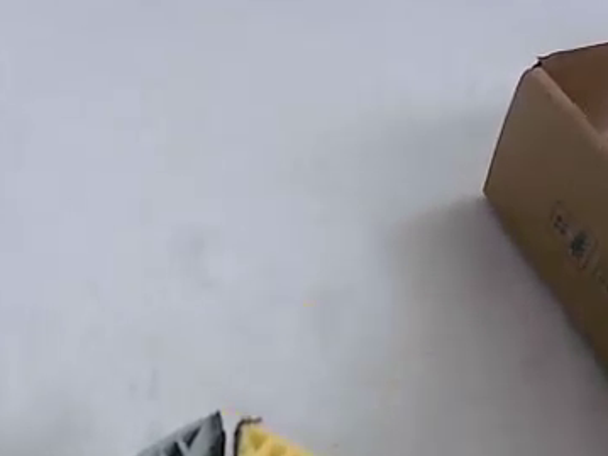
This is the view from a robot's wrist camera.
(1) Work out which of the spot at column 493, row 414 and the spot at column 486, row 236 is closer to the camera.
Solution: spot at column 493, row 414
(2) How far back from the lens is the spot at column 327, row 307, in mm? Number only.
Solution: 227
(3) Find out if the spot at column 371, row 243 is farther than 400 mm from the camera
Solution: No
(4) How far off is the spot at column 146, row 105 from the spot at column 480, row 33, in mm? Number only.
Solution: 141
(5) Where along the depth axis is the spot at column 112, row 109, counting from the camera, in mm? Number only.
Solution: 275
